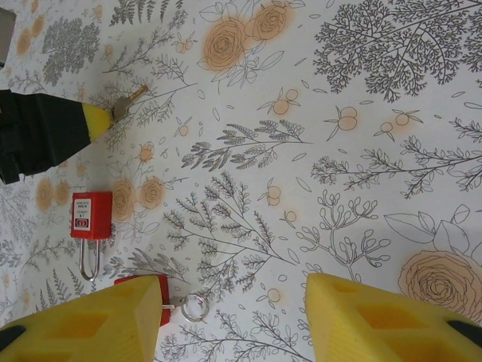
Input: Find the distance between the white sticker seen at (x=84, y=221) and the camera. (in cm) Reply in plain English.
Output: I'd say 29.9 centimetres.
Input: sideways offset the white sticker seen at (x=84, y=221) vs gripper
(in cm) Reply in plain English.
Output: From here, 13.9 centimetres left.
